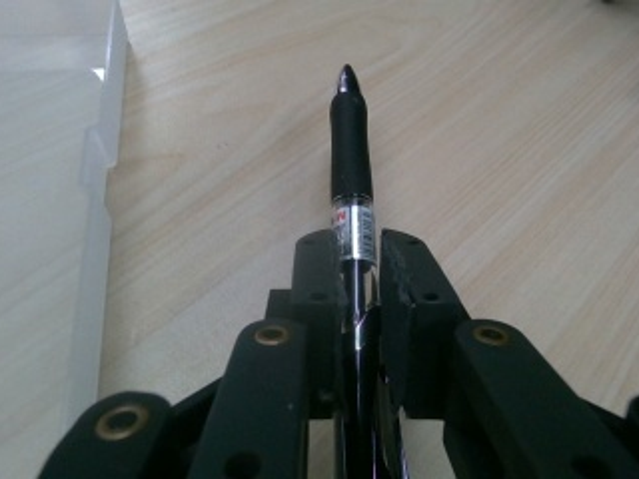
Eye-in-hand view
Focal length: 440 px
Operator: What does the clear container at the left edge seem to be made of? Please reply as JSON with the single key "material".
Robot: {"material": "plastic"}
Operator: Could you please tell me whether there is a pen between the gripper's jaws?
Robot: Yes, there is a pen between the gripper's jaws.
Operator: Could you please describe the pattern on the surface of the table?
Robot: The table has a light wood-grain pattern with fine streaks.
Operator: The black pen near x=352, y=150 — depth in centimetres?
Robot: 12.2
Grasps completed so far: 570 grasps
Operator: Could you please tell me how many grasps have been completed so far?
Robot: So far, 570 grasps have been completed.
